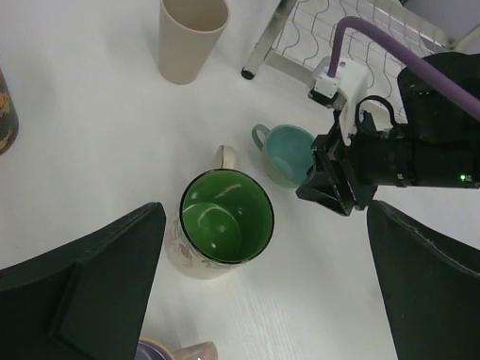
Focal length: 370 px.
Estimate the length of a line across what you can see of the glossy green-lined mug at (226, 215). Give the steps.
Physical size ≈ 13.3 cm
Endpoints: (181, 270), (255, 182)
Size in the image = √((255 − 181)² + (270 − 182)²) = 115 px
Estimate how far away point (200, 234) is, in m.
0.46
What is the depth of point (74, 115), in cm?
47.3
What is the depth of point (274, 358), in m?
0.44
